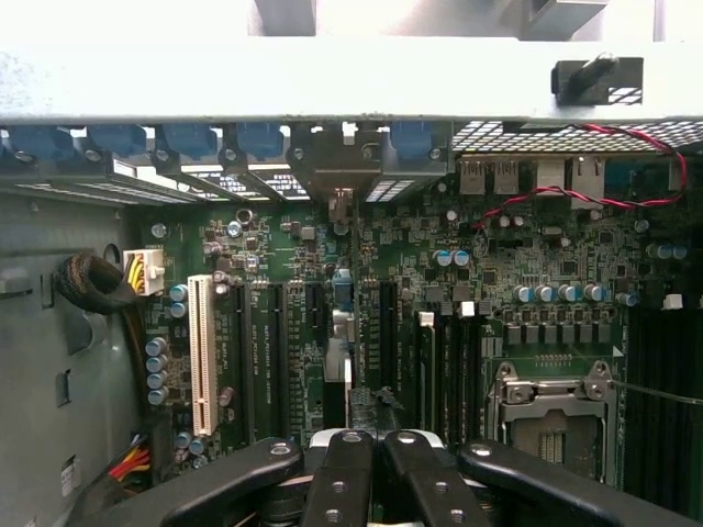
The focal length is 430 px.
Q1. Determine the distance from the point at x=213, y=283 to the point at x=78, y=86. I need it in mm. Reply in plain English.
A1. Looks like 156 mm.

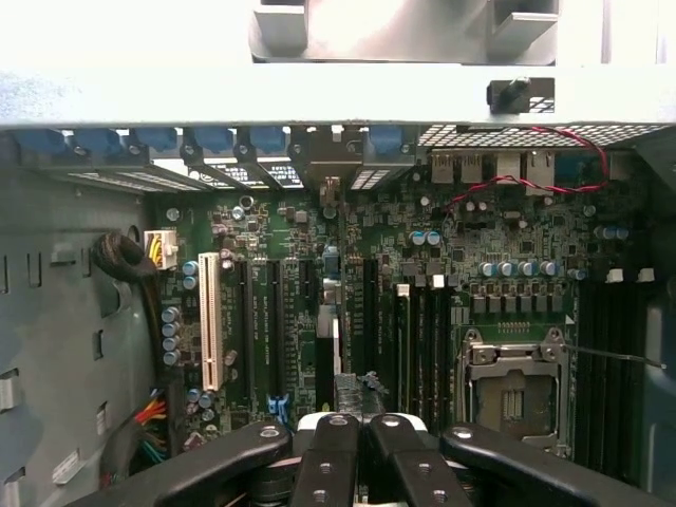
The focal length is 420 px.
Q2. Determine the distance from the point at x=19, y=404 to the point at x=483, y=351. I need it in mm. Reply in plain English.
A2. Looks like 245 mm.

